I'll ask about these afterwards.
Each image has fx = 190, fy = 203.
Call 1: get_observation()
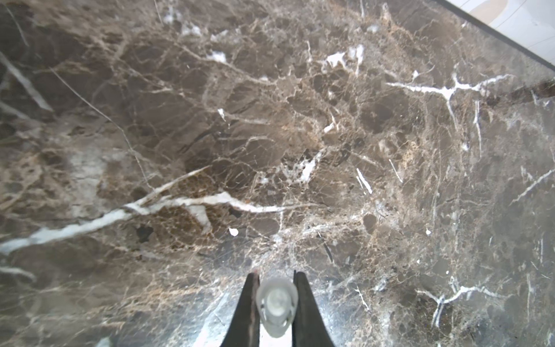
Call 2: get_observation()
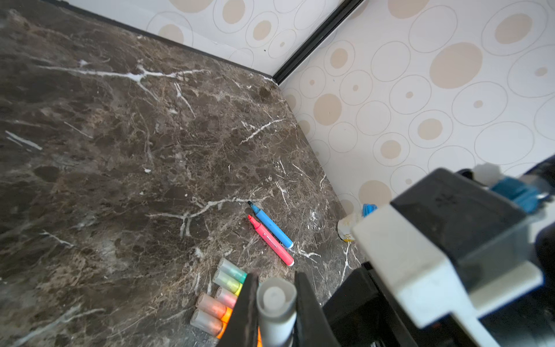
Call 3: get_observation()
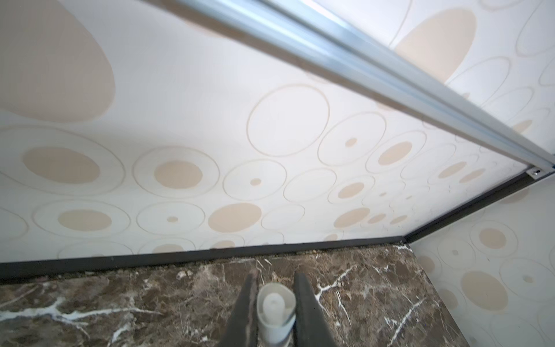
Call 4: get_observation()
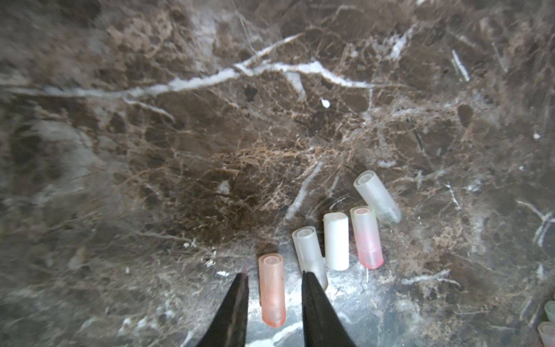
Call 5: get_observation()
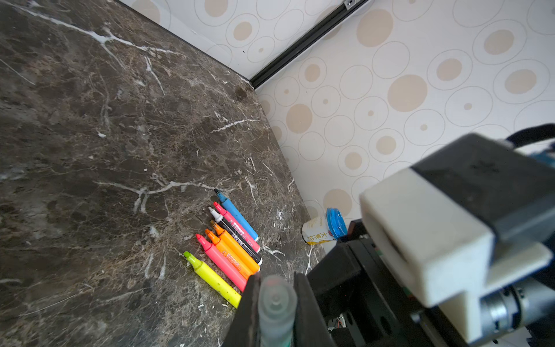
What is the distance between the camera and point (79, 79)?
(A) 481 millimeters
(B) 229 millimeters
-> B
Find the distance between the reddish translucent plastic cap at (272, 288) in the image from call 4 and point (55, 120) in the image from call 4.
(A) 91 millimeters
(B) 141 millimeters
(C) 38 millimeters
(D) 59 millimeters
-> B
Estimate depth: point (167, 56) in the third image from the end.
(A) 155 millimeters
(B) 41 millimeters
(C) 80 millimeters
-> A
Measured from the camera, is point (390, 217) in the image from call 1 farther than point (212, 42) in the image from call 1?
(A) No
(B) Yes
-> B
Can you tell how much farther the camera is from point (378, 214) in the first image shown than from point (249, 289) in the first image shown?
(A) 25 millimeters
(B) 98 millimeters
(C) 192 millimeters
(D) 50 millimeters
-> B
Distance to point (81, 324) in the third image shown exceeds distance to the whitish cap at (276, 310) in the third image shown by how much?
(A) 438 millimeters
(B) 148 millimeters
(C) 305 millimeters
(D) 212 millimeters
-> D
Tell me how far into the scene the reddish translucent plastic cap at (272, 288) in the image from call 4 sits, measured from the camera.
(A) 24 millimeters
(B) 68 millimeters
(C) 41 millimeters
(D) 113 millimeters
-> D
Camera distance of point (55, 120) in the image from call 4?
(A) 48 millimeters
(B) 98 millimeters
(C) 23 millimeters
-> B
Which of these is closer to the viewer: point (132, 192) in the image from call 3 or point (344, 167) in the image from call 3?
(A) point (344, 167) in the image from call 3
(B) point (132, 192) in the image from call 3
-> B
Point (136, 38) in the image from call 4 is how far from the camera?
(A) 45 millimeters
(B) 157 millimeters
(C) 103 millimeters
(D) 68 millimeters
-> C
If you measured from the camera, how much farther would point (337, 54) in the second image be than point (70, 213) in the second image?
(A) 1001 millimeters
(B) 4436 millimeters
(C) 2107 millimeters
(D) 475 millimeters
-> D
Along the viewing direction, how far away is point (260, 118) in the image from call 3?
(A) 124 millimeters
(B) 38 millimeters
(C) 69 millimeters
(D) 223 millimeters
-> D
